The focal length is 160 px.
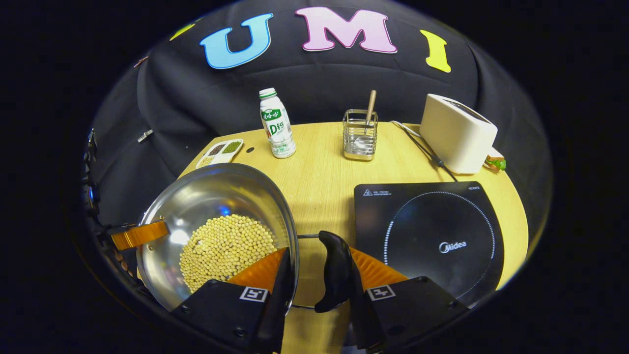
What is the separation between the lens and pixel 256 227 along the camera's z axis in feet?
0.648

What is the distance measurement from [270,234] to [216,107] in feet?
2.291

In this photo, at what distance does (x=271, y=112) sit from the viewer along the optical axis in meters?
0.308

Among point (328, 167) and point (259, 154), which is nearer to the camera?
point (328, 167)

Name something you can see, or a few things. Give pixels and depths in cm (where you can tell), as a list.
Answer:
- white drink bottle (276, 126): 33.2 cm
- wire holder (359, 135)
- pot (215, 197): 21.5 cm
- white toaster (457, 133)
- black induction cooktop (432, 236): 15.6 cm

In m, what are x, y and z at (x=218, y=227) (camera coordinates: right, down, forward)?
(-0.152, 0.084, 0.205)

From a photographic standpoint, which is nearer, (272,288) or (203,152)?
(272,288)

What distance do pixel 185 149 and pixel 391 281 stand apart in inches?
38.59

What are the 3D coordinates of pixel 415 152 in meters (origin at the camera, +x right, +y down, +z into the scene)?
(0.271, -0.087, 0.360)

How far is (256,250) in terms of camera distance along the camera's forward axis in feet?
0.571

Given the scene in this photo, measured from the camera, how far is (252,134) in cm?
55.7

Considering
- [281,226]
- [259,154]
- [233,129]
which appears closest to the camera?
[281,226]

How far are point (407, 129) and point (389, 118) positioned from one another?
21.7 centimetres

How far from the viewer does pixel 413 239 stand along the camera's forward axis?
162mm

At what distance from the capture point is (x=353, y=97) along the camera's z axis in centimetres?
54.4

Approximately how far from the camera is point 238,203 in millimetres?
215

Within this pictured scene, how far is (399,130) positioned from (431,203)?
361mm

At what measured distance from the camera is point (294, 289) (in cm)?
8.4
